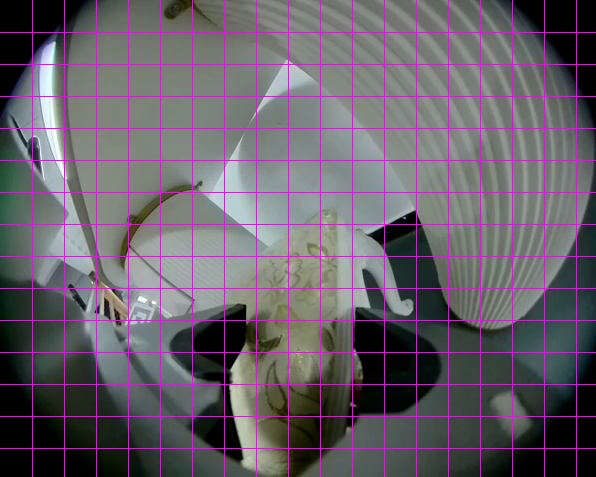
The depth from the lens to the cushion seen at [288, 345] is 6.9 cm.
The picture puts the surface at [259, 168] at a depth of 52.7 cm.
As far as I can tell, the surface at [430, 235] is 33.1 cm from the camera.
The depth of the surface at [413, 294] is 39.2 cm.
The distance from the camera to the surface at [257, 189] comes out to 58.9 cm.
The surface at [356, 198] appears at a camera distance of 50.0 cm.
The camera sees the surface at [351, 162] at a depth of 41.6 cm.
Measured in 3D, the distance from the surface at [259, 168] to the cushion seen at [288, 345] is 59.3 cm.
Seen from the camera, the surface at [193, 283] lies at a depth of 29.5 cm.
